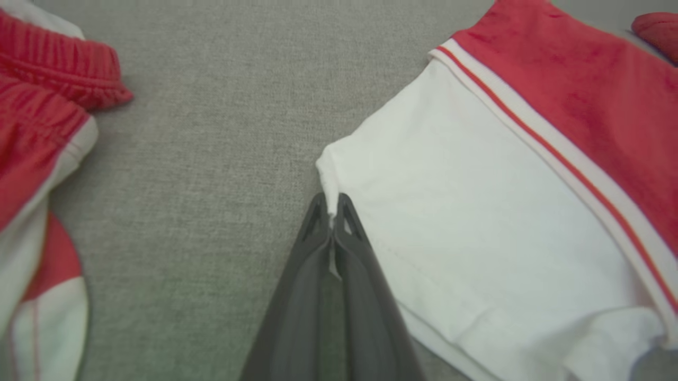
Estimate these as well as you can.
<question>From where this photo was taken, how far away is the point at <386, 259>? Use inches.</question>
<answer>about 3.6 inches</answer>
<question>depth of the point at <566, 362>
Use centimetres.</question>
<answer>about 7.6 centimetres</answer>
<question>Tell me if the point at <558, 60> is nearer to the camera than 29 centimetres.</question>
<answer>yes</answer>
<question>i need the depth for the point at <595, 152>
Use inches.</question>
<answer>about 4.3 inches</answer>
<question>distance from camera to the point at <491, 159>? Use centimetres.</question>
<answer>about 11.5 centimetres</answer>
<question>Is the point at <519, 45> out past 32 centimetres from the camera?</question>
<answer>no</answer>
